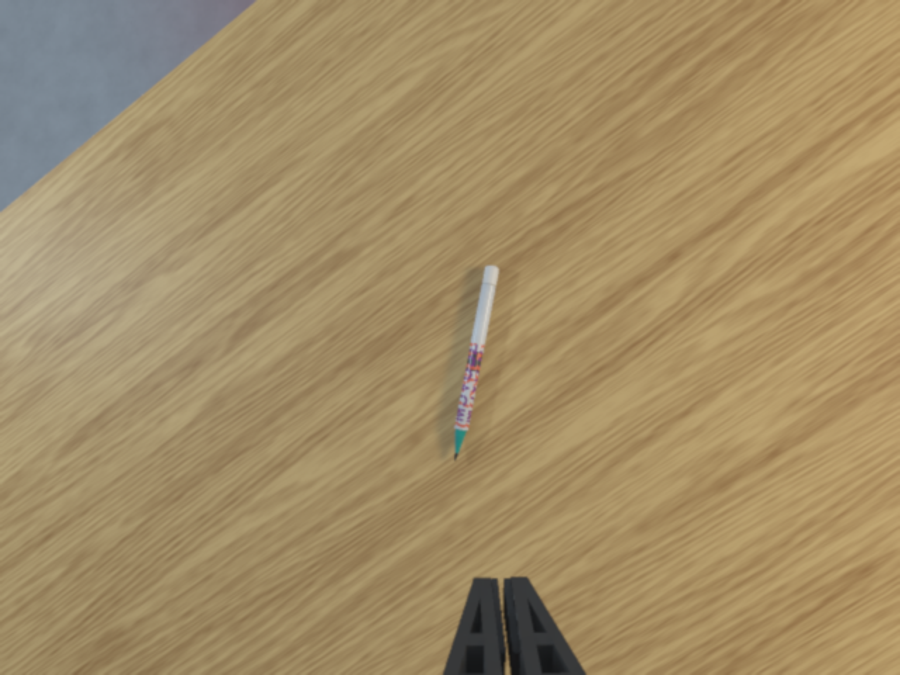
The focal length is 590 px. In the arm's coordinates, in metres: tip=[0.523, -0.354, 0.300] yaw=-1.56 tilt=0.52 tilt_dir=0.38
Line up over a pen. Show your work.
Pen: at (474, 356)
Spot straight below the gripper: (544, 470)
Error right in the picture: about -0.035 m
Error up in the picture: about 0.061 m
Picture right, in the arm's axes = (cos(yaw), sin(yaw)) = (cos(-1.56), sin(-1.56)) = (0.011, -1.000)
Picture up, in the arm's axes = (-sin(yaw), cos(yaw)) = (1.000, 0.011)
Move = error right * picture right + error up * picture up = -0.035 * (0.011, -1.000) + 0.061 * (1.000, 0.011) = (0.061, 0.036) m
Goal = tip + move = (0.523, -0.354) + (0.061, 0.036) = (0.584, -0.318) m
Length of the move = sqrt(0.061^2 + 0.036^2) = 0.071 m
Lined up to begin with (within 0.02 m)? 0.071 >= 0.02, so no
